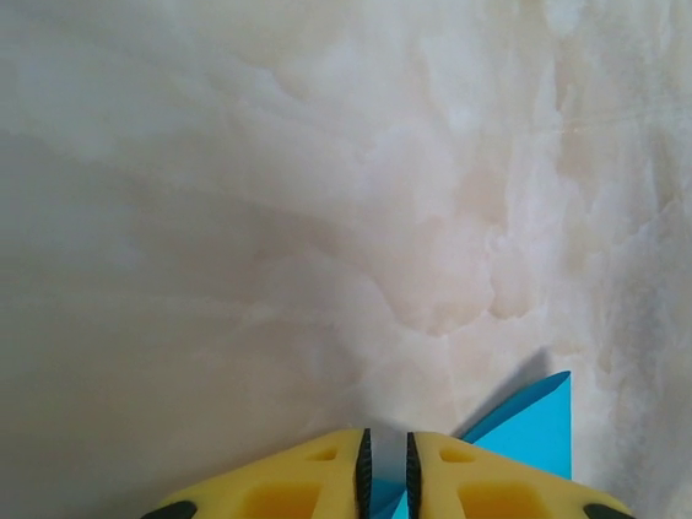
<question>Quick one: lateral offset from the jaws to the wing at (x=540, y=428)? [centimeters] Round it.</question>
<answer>right by 4</answer>
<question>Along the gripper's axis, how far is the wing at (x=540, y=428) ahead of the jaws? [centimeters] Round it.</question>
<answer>4</answer>
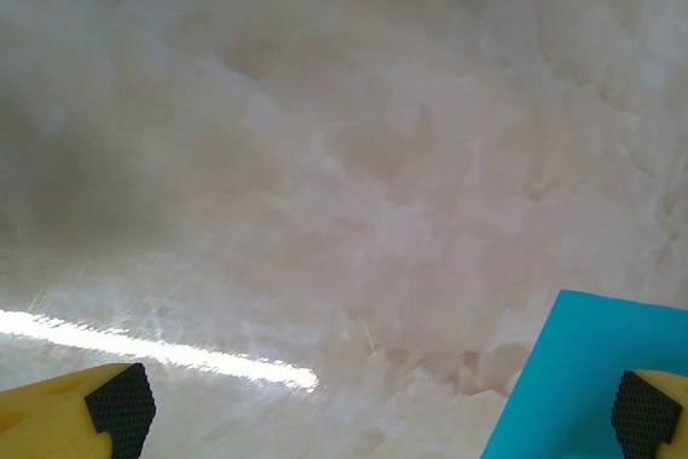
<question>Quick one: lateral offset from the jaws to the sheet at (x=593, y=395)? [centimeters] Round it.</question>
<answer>right by 11</answer>
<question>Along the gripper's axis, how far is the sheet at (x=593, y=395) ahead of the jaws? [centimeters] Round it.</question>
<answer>11</answer>
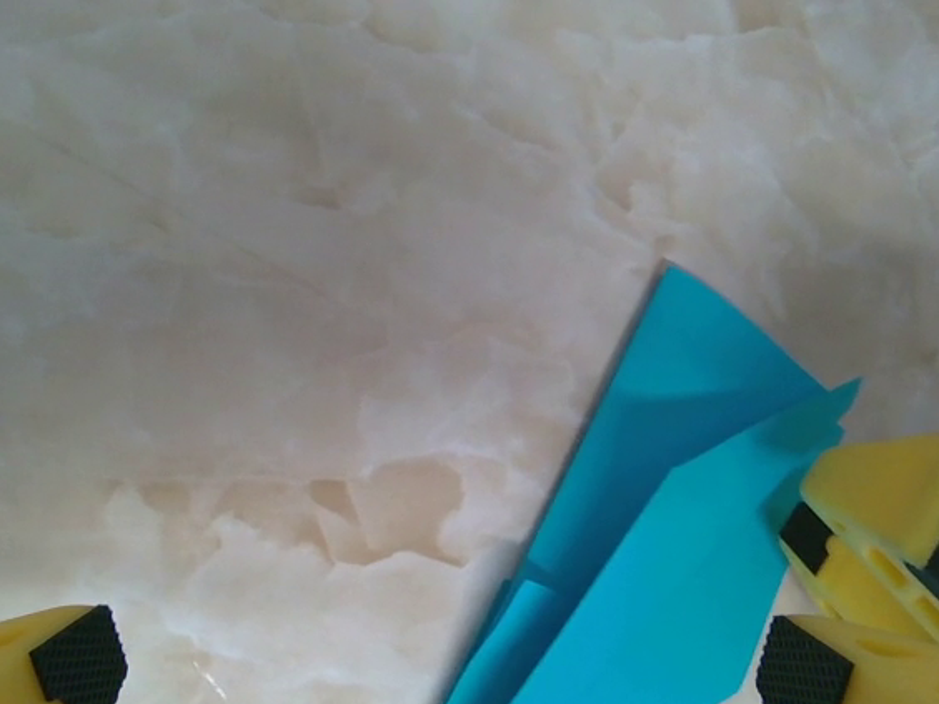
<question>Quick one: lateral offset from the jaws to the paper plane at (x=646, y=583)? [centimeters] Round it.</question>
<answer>right by 6</answer>
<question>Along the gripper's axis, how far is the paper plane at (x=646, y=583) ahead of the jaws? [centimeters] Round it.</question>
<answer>8</answer>
